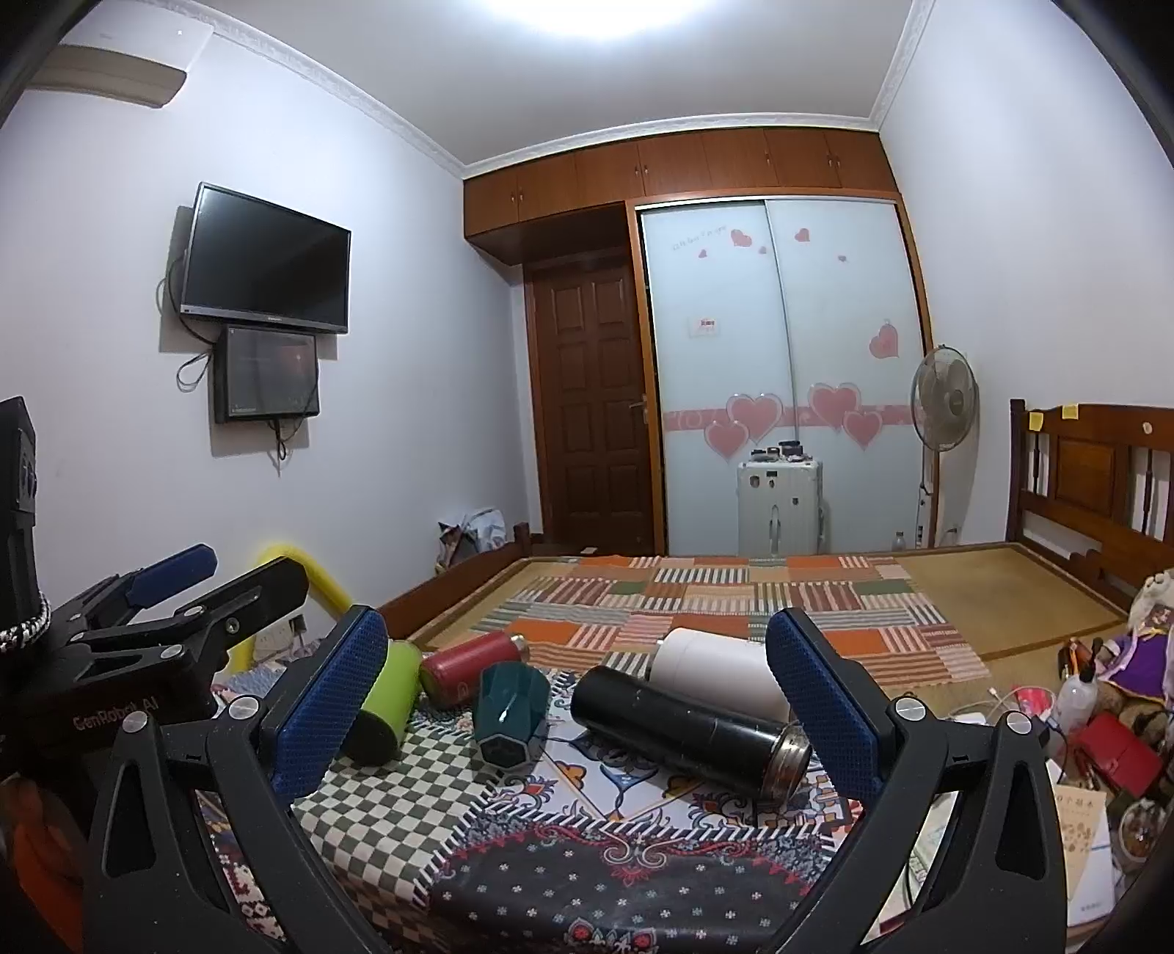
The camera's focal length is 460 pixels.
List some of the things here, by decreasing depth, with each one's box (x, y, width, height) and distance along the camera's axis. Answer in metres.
1. wooden door: [528, 257, 126, 298]; 3.050 m
2. wooden door: [464, 167, 54, 69]; 2.352 m
3. wooden door: [517, 153, 63, 68]; 2.233 m
4. wooden door: [574, 141, 71, 66]; 2.110 m
5. wooden door: [638, 133, 73, 63]; 1.979 m
6. wooden door: [702, 128, 77, 61]; 1.871 m
7. wooden door: [764, 128, 77, 60]; 1.750 m
8. wooden door: [825, 129, 72, 63]; 1.631 m
9. electric fan: [911, 346, 67, 107]; 1.338 m
10. wall-mounted television: [179, 183, 172, 150]; 1.028 m
11. red bottle: [420, 630, 109, 78]; 0.430 m
12. black thermos bottle: [571, 666, 240, 135]; 0.257 m

